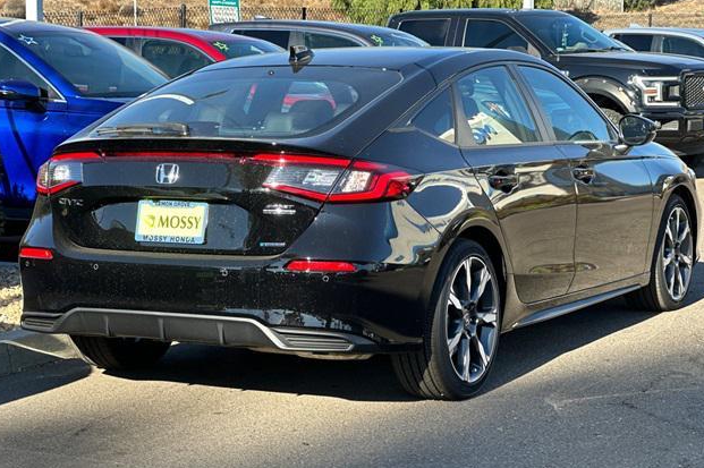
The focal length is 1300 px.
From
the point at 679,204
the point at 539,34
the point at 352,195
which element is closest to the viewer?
the point at 352,195

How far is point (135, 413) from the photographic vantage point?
588cm

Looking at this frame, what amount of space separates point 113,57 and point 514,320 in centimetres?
530

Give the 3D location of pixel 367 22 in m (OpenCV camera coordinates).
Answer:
(0.53, -7.06, 43.22)

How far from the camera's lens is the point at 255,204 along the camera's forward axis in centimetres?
545

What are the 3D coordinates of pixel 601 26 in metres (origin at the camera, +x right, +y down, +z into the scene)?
(10.04, -8.35, 52.24)

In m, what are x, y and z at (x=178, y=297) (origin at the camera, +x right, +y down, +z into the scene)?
(-0.74, 0.27, 5.54)

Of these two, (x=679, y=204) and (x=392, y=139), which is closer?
(x=392, y=139)

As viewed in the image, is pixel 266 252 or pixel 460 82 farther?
pixel 460 82

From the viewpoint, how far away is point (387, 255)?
5.45m

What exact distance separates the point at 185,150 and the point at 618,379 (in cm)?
246

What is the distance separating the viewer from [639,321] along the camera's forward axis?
26.3 ft

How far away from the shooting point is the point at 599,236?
721 cm

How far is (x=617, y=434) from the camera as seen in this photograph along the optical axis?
548 centimetres

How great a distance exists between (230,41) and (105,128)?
25.4 feet

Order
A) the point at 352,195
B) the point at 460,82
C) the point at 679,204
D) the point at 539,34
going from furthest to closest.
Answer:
the point at 539,34 → the point at 679,204 → the point at 460,82 → the point at 352,195

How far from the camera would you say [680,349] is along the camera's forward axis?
23.5 feet

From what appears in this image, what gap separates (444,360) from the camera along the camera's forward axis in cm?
578

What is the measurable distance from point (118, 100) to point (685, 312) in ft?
14.6

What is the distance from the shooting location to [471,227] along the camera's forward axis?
6.00 metres

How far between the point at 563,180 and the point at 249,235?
2.09 metres

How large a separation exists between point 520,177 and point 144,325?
2.06 m
